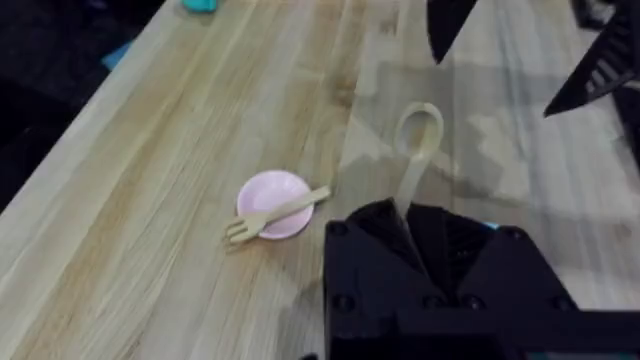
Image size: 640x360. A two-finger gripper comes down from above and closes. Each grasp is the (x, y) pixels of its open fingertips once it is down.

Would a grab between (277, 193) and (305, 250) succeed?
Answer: Yes

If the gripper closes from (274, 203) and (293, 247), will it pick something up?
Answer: Yes

